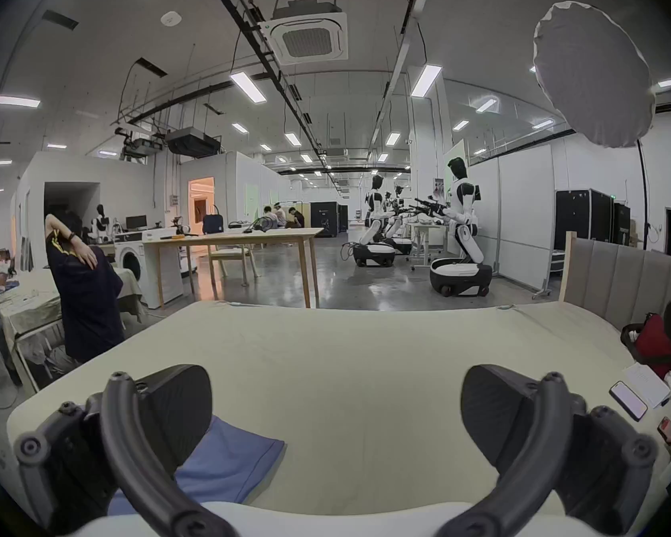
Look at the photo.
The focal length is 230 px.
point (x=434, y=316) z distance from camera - 0.89 m
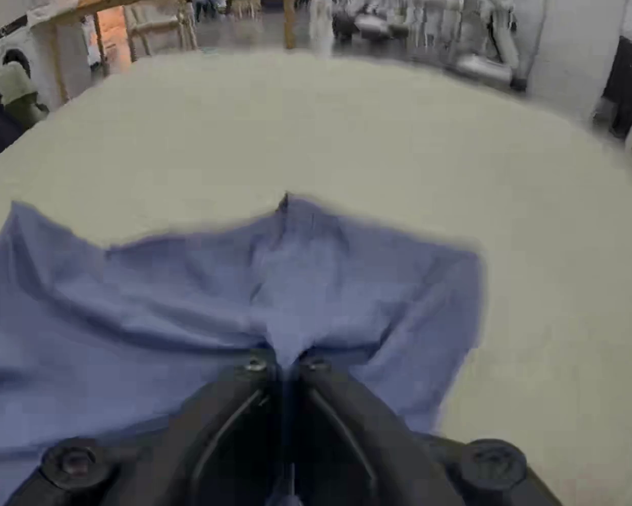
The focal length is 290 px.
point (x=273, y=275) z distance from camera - 0.17 m
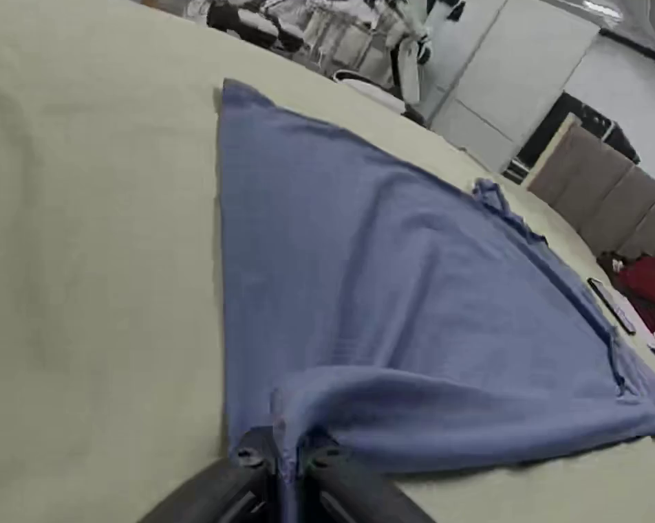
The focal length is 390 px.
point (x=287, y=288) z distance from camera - 0.19 m
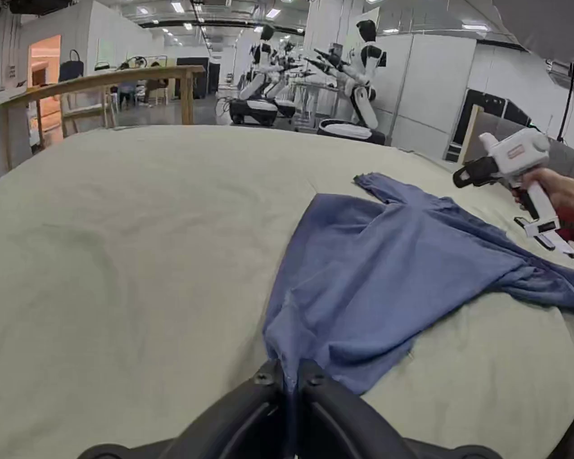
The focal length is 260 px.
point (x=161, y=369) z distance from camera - 0.15 m
